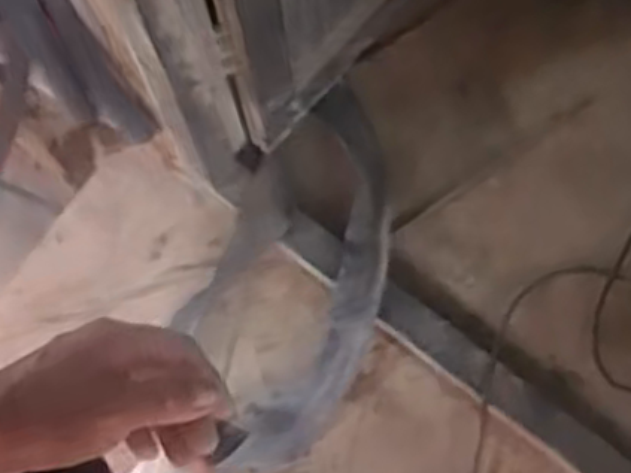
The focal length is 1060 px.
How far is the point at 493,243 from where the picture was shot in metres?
1.298

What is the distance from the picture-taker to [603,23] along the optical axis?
4.597ft

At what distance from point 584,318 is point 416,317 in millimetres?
201

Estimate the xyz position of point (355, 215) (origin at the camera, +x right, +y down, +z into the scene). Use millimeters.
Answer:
(50, -26, 1302)

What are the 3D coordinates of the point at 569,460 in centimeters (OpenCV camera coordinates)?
(29.3, 25.9, 121.4)

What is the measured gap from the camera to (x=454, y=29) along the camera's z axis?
1401 millimetres

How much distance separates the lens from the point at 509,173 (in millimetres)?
1329

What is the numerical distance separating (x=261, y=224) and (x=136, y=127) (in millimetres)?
196

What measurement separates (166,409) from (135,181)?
2.766ft

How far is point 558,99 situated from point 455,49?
149 millimetres

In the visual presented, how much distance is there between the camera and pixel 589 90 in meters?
1.368

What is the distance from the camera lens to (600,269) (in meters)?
1.285

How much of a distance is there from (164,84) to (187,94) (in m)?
0.025

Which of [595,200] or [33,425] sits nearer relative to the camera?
[33,425]

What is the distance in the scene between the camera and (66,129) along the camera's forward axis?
1.558 m

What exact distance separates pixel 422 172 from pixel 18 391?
2.830 ft

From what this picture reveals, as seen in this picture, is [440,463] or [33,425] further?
[440,463]

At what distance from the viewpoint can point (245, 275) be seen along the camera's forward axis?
1.316 meters

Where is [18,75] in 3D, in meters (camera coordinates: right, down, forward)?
(-0.321, -0.174, 1.163)

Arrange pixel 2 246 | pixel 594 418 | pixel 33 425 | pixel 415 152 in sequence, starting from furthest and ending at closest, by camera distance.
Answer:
pixel 2 246, pixel 415 152, pixel 594 418, pixel 33 425

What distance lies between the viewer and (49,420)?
0.528m

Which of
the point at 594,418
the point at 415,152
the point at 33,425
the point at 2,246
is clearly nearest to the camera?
the point at 33,425

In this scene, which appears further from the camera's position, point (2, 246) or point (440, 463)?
point (2, 246)
